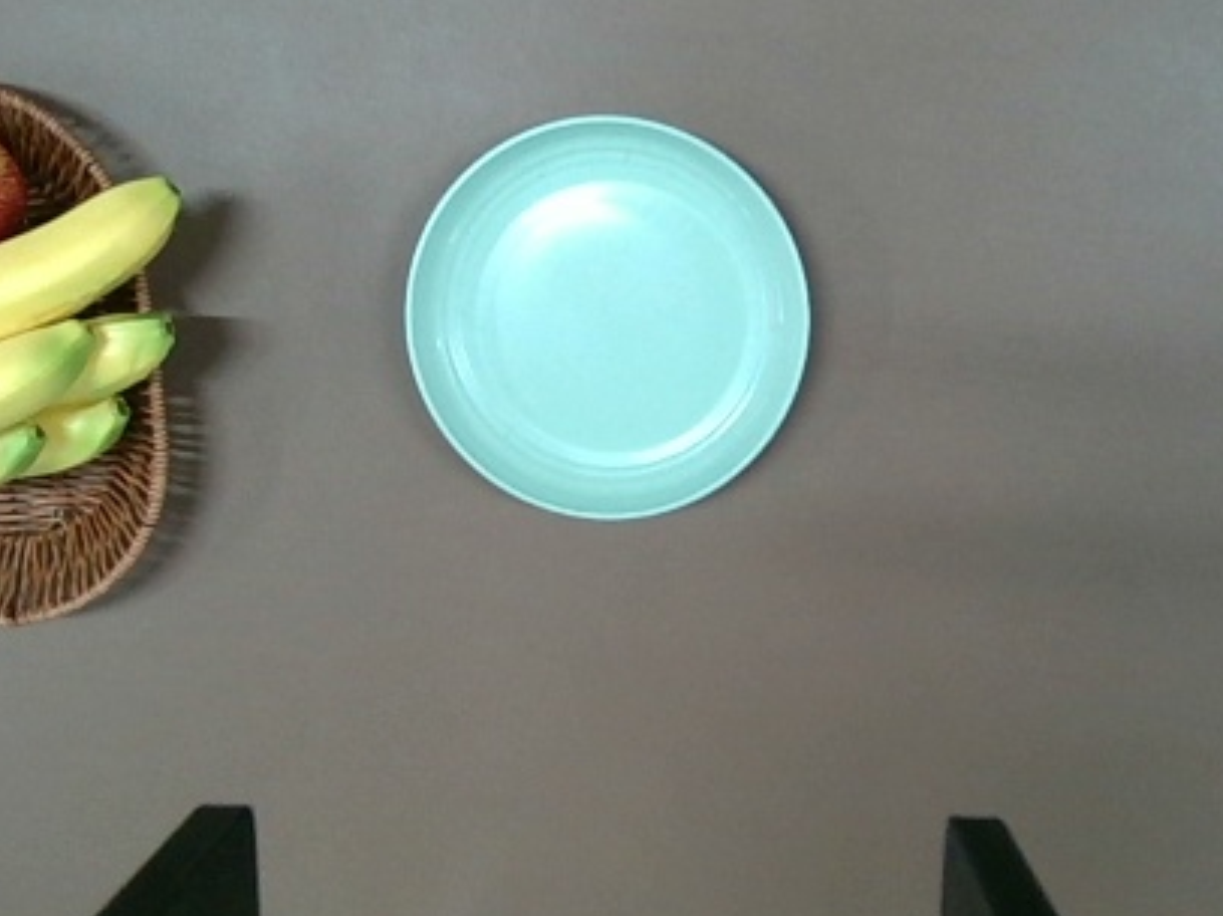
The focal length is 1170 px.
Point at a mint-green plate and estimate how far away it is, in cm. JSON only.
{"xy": [609, 320], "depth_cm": 59.1}
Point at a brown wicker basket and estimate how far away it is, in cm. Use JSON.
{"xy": [25, 549], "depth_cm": 62.3}
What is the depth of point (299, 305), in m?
0.600
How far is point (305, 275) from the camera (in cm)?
59.6
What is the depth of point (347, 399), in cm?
61.0
